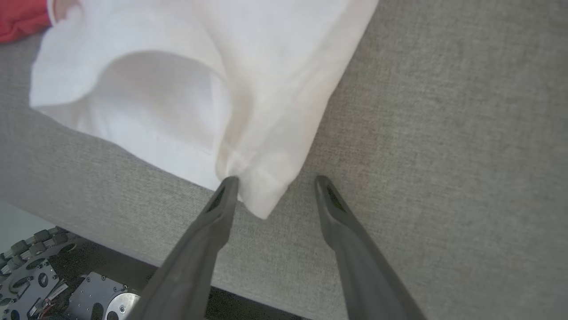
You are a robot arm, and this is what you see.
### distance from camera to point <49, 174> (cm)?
12.4 cm, roughly.

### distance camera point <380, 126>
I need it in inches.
Its depth is about 3.3 in.

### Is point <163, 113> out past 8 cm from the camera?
yes

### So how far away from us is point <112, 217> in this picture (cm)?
11.9 cm from the camera.

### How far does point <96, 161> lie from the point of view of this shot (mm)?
It's 114 mm away.

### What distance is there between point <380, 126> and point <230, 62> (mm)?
That's roughly 65 mm.

